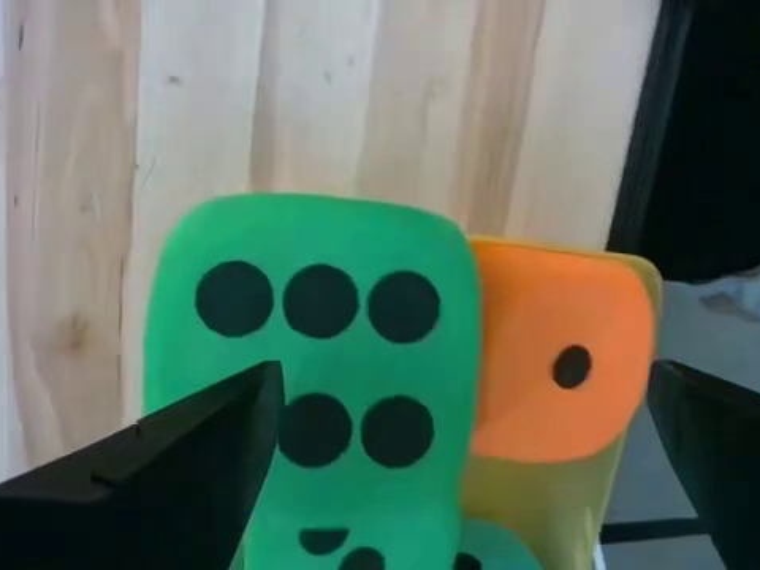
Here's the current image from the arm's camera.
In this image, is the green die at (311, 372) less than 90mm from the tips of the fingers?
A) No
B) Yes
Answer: B)
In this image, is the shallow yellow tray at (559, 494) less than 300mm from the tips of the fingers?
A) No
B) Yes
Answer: B)
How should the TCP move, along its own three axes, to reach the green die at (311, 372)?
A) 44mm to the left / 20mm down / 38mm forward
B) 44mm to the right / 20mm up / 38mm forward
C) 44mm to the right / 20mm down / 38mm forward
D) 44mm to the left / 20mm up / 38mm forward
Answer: A)
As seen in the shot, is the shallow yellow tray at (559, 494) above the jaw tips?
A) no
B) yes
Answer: A)
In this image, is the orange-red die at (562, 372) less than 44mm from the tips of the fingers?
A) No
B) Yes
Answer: A)
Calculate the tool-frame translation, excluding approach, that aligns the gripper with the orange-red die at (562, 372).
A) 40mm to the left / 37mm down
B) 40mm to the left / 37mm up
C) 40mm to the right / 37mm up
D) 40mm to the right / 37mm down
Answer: D)
